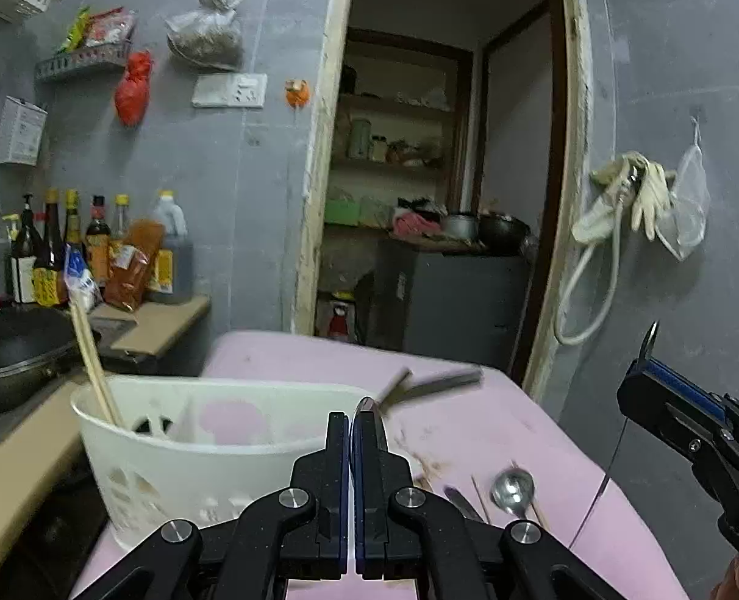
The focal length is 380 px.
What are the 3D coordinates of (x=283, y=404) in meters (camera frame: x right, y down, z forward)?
(-0.056, 0.068, 0.233)

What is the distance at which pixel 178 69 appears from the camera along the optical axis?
2.290 feet

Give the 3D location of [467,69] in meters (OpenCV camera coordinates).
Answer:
(0.610, -1.396, 1.901)

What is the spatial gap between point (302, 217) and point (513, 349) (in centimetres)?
103.3

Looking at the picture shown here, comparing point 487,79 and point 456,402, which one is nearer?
point 456,402

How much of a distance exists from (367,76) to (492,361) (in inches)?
68.95

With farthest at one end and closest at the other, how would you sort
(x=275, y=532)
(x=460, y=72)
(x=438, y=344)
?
(x=460, y=72) → (x=438, y=344) → (x=275, y=532)

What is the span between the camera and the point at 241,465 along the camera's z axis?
15.8 centimetres

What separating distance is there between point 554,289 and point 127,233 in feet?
3.73

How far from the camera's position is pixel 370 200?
2163 mm

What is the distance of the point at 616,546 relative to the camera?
9.09 inches

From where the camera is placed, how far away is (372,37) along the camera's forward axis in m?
1.82

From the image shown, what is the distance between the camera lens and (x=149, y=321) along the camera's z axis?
63.3 centimetres

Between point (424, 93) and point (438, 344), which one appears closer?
point (438, 344)

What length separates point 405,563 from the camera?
0.205 feet

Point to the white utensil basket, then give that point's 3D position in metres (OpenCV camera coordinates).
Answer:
[197,453], at (-0.080, 0.072, 0.152)

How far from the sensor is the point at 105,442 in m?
0.15

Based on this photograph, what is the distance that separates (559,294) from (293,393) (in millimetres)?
958
